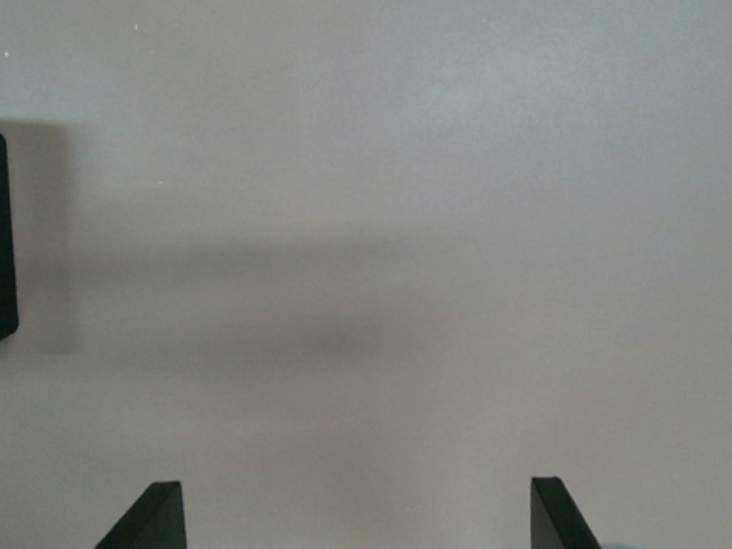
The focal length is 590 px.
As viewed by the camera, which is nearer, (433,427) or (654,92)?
(654,92)

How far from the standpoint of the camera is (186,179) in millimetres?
627

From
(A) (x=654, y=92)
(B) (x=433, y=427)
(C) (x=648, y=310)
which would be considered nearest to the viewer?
(A) (x=654, y=92)

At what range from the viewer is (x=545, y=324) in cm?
62.2

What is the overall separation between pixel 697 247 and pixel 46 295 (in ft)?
2.306

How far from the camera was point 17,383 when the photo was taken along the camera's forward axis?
0.697m

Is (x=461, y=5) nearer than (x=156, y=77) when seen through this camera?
Yes

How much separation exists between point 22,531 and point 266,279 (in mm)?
452

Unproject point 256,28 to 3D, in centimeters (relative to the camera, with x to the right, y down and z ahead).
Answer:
(-10.7, -24.4, 58.8)

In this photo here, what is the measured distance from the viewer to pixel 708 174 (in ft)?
1.880

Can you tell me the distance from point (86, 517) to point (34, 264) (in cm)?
31.3

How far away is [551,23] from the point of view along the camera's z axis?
55.9cm

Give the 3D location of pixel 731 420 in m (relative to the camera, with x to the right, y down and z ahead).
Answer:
(0.402, 0.160, 0.623)

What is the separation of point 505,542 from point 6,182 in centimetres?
68.2

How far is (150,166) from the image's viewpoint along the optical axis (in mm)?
628

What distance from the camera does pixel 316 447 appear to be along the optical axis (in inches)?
26.68

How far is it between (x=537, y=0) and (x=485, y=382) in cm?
39.2

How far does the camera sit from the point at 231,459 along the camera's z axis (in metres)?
0.691

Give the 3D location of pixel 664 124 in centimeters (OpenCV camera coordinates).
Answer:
(29.6, -14.9, 56.8)

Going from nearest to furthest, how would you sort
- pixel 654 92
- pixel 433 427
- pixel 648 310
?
pixel 654 92 → pixel 648 310 → pixel 433 427

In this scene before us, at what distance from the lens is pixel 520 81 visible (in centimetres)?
57.4

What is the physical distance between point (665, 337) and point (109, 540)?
2.018 ft
